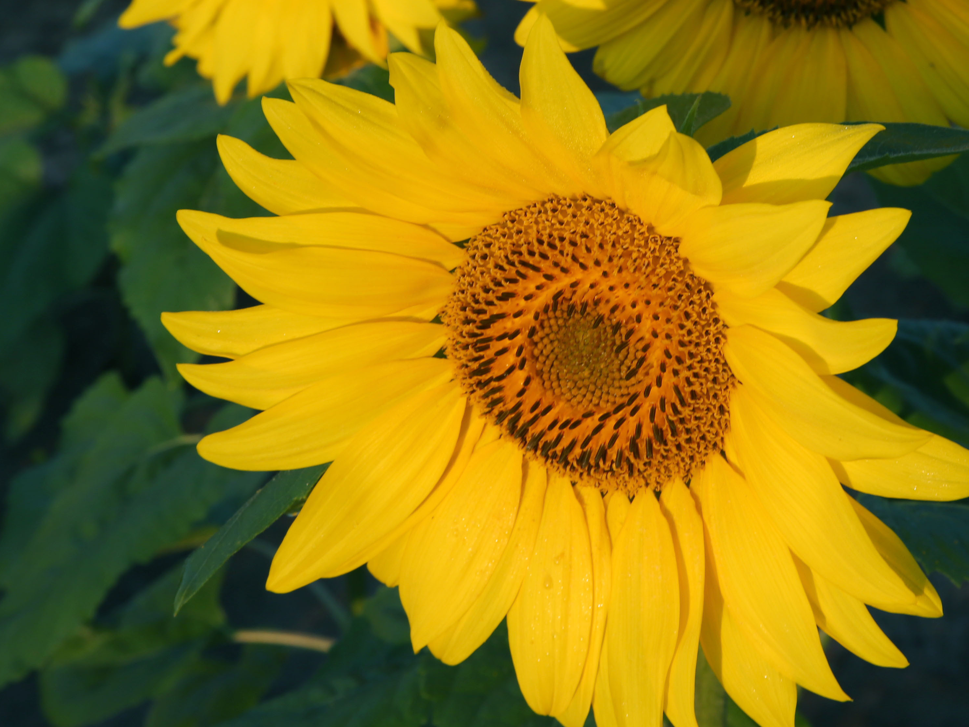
the yellow sunflower petal near (689, 606) to point (347, 190) straight line (cm) = 15
closer to camera (the yellow sunflower petal near (689, 606) vs point (780, 48)) = yellow sunflower petal near (689, 606)
the brown sunflower center disc near (590, 344) to the ridged yellow petal near (314, 359) straight line (cm) = 8
